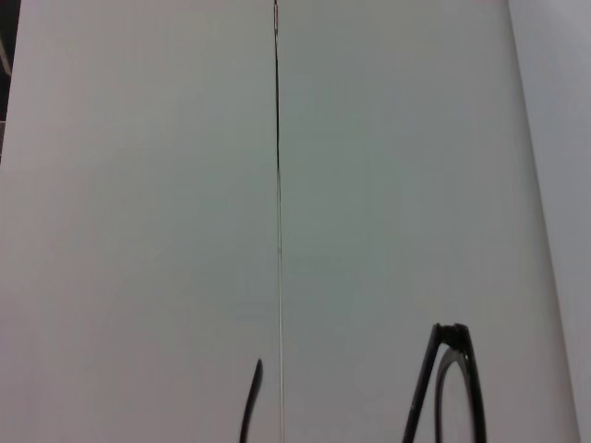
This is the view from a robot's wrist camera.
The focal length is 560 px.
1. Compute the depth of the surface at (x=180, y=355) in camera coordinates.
It's roughly 579 millimetres from the lens.
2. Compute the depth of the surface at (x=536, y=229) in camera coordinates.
It's roughly 623 millimetres from the lens.
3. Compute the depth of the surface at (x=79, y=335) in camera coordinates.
It's roughly 588 millimetres from the lens.
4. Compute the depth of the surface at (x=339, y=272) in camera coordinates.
It's roughly 603 millimetres from the lens.
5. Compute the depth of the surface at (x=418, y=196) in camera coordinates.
It's roughly 626 millimetres from the lens.
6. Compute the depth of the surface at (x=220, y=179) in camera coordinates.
It's roughly 624 millimetres from the lens.
